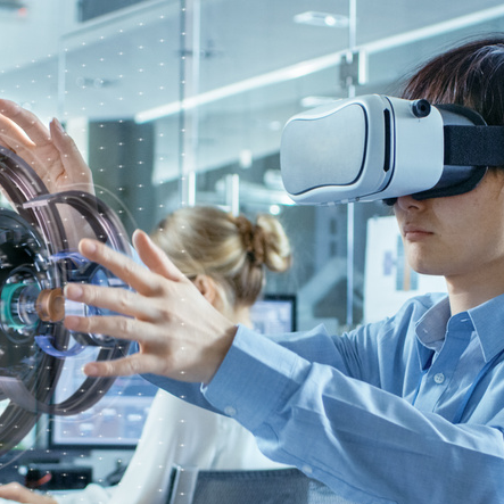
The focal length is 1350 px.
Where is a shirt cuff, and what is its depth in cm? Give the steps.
Pixel: (253, 379)
Edges: (226, 415), (277, 344)
Span in the image = sqrt((277 - 226)^2 + (415 - 344)^2) = 87 px
Physical span: about 7.3 cm
Depth = focal length * physical span / span in the image = 1350 * 7.3 / 87 = 113.3 cm
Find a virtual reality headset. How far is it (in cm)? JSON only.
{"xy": [407, 149], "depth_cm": 122.7}
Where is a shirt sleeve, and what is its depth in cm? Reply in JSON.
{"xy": [473, 460], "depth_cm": 112.2}
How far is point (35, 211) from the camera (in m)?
1.255
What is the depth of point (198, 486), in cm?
199.4
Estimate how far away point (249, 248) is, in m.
2.210
